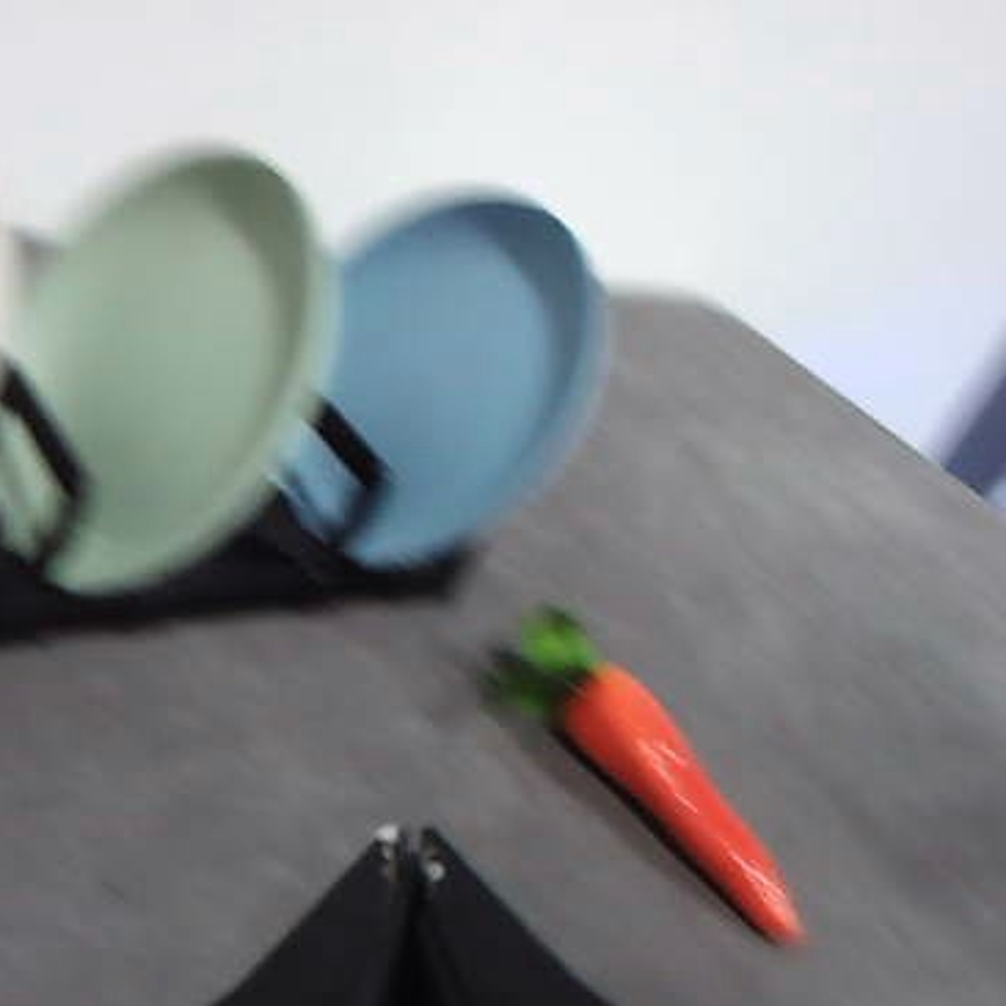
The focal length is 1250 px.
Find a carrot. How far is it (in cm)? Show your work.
Pixel: (599, 706)
Endpoints: (524, 646), (783, 881)
Apparent span = √((783 − 524)² + (881 − 646)²) = 350 px
Physical span ≈ 15.2 cm
Distance = focal length × physical span ÷ apparent span = 1250 × 15.2 ÷ 350 = 54.3 cm
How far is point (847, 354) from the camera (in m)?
1.425
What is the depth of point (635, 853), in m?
0.534
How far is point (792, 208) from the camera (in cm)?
120.5
